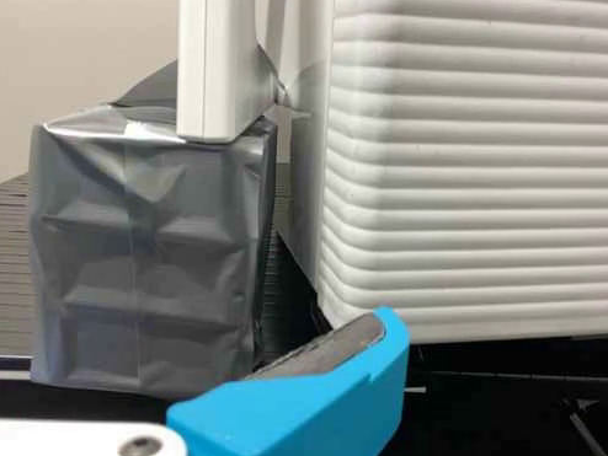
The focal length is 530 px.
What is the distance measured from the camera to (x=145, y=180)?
20.0 cm

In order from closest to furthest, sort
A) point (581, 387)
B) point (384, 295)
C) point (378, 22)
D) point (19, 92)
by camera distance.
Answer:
point (378, 22), point (384, 295), point (581, 387), point (19, 92)

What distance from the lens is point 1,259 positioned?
0.380 m

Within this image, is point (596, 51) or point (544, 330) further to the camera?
point (544, 330)

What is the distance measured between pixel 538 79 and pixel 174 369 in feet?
0.579

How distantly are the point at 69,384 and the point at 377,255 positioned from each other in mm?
144

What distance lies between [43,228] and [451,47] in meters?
0.160

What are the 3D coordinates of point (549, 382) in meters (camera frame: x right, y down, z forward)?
(0.121, 0.077, 0.261)

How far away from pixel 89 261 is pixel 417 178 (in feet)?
0.423

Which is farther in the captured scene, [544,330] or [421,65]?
[544,330]

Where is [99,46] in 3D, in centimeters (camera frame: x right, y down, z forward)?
(-26.4, -23.4, 71.7)

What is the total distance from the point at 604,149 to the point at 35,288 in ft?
0.713

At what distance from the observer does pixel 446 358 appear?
270 mm

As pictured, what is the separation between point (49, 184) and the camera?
0.202 meters

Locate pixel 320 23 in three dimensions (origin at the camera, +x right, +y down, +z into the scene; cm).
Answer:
(0.7, -7.9, 21.4)

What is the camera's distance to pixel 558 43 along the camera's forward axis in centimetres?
17.2

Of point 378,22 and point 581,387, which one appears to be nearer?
point 378,22

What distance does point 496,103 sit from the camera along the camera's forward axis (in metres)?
0.177

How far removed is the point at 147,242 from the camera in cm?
20.8

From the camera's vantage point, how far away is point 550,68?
174mm

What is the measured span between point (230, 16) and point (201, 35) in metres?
0.012

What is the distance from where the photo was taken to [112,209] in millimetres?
204

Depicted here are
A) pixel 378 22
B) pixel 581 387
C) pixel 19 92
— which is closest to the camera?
pixel 378 22
